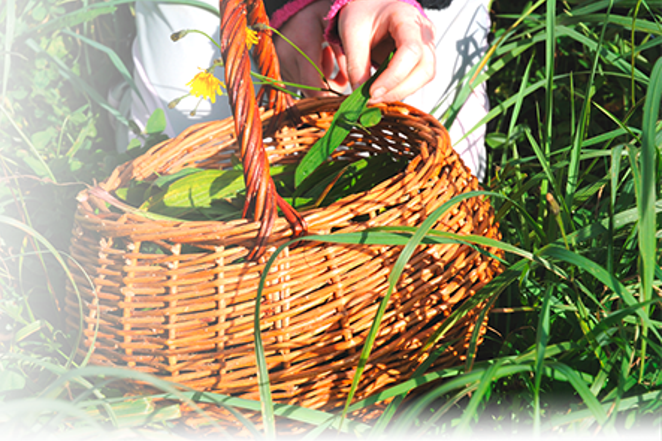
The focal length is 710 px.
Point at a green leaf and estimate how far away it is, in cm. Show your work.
Location: (195, 192)
Endpoints: (141, 208), (242, 177)
Size in pixels = √((242 - 141)² + (208 - 177)²) = 106 px
Real size ≈ 9.2 cm
Distance = focal length · real size / size in pixels = 710 · 9.2 / 106 = 61.6 cm
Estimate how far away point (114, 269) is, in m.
0.523
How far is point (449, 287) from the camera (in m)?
0.541
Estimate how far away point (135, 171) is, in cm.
63.2
